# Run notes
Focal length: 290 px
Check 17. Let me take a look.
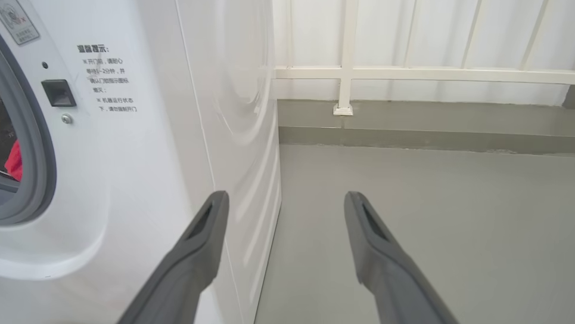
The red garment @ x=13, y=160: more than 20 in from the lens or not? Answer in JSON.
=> {"result": false}
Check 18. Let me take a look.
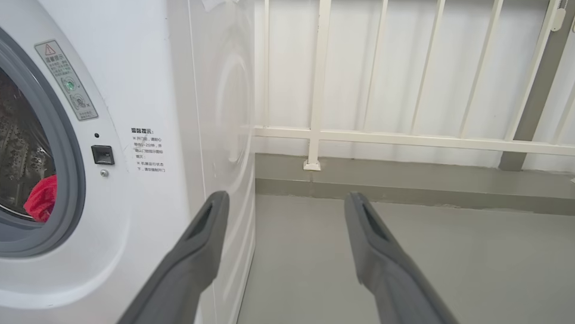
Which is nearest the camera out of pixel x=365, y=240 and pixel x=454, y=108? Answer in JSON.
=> {"result": "pixel x=365, y=240"}
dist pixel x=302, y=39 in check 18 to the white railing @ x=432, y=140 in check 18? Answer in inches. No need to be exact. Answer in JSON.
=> {"result_in": 28}
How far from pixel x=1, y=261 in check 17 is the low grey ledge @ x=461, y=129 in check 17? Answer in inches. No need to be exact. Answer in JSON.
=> {"result_in": 50}
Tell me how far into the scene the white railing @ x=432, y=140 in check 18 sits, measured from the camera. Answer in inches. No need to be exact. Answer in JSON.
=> {"result_in": 50}
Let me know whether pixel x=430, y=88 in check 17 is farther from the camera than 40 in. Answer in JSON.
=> {"result": true}
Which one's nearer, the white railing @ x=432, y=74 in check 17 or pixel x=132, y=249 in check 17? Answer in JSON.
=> {"result": "pixel x=132, y=249 in check 17"}
